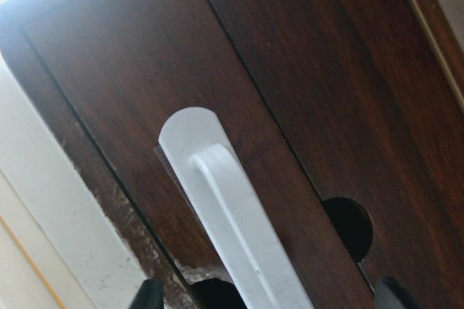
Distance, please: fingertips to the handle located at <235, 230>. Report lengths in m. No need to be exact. approximately 0.03 m
